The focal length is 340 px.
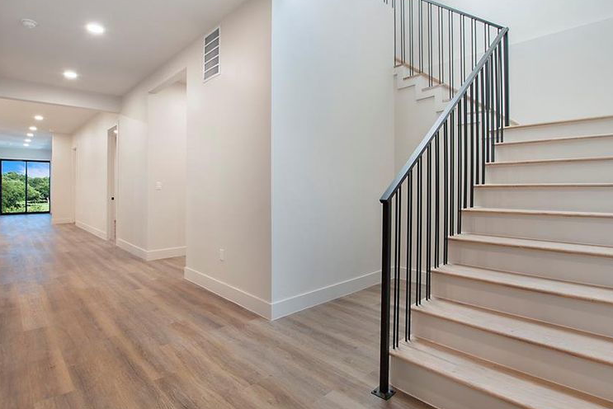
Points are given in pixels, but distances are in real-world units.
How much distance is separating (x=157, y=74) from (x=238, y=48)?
2196 mm

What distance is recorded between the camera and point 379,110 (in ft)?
13.1

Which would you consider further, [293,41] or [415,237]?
[415,237]

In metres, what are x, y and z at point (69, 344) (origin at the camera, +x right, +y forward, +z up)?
(-1.74, 2.59, -1.02)

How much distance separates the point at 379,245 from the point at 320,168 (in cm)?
131

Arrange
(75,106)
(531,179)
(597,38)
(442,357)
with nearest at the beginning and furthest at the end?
(442,357), (531,179), (597,38), (75,106)

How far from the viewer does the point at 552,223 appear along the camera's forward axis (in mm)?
2097

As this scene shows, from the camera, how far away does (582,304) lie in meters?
1.66

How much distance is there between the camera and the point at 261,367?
2.23 meters

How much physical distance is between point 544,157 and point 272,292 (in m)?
2.45

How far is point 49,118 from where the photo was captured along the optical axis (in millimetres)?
8144

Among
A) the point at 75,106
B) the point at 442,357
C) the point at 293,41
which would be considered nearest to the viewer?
the point at 442,357

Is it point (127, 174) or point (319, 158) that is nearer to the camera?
point (319, 158)

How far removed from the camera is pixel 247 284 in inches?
126

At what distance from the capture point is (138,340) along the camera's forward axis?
8.62 feet

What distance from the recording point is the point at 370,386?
6.51 ft

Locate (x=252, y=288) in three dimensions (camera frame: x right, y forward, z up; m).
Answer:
(-0.50, 3.16, -0.76)

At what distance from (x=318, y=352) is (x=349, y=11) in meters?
3.39

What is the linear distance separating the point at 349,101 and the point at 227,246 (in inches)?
78.3

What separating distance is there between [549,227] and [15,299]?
4.79 metres

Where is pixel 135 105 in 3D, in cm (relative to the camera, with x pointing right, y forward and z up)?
(-281, 560, 165)

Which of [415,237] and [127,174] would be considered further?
[127,174]

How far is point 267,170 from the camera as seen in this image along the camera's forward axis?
2.92 meters
